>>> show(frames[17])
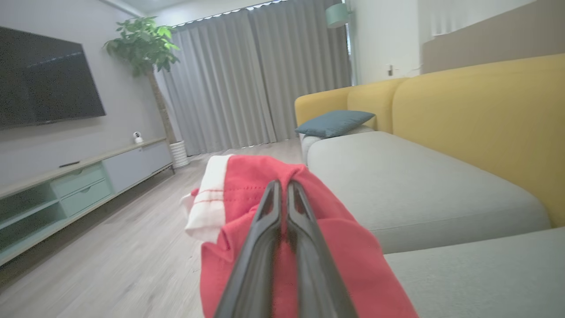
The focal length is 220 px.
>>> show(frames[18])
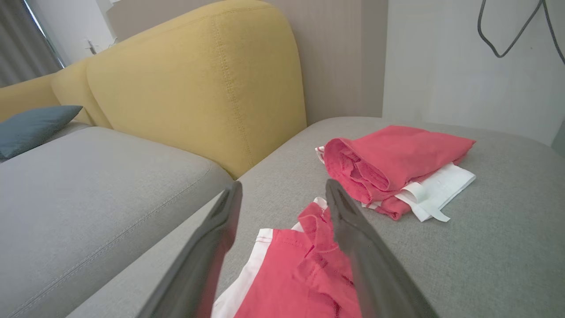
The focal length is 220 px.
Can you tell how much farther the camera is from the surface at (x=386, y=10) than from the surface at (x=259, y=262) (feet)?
About 1.4 ft.

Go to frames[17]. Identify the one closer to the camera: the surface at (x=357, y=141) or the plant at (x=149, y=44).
The surface at (x=357, y=141) is the nearer one.

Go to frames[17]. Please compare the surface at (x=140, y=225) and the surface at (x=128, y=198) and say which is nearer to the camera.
The surface at (x=140, y=225), by the look of it.

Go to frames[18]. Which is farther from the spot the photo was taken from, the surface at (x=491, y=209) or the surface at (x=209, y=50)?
Looks like the surface at (x=209, y=50).

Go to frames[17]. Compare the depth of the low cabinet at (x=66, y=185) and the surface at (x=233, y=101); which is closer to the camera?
The low cabinet at (x=66, y=185) is closer to the camera.

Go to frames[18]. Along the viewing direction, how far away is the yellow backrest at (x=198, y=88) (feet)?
Its depth is about 1.7 ft.

